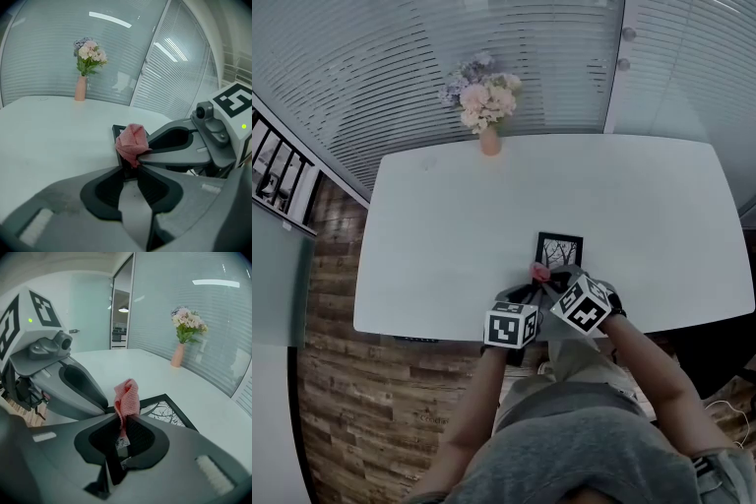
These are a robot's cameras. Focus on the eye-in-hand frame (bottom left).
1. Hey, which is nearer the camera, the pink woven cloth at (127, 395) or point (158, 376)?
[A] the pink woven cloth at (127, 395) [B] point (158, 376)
A
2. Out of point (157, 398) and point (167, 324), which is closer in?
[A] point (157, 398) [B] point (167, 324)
A
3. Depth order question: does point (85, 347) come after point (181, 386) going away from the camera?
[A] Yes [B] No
A
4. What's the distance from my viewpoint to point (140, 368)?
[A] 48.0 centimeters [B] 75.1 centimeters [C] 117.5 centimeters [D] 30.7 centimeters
D
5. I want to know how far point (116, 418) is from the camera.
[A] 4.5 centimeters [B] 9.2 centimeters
B
